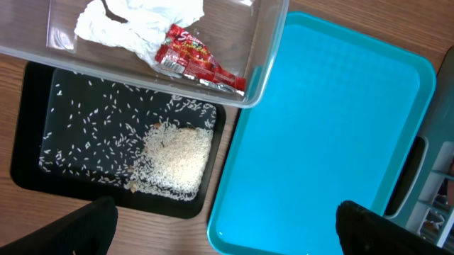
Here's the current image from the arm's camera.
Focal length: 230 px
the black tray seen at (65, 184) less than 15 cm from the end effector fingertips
Nope
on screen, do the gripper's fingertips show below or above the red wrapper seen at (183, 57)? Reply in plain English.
In the frame, the gripper's fingertips are below the red wrapper seen at (183, 57).
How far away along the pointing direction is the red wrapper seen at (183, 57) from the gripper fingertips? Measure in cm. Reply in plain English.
The approach-axis offset between the TCP and the red wrapper seen at (183, 57) is 26.4 cm.
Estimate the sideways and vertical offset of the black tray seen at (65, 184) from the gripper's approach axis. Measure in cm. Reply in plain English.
The alignment correction needed for the black tray seen at (65, 184) in the gripper frame is 25.1 cm left and 16.2 cm down.
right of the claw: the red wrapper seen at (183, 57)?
Nope
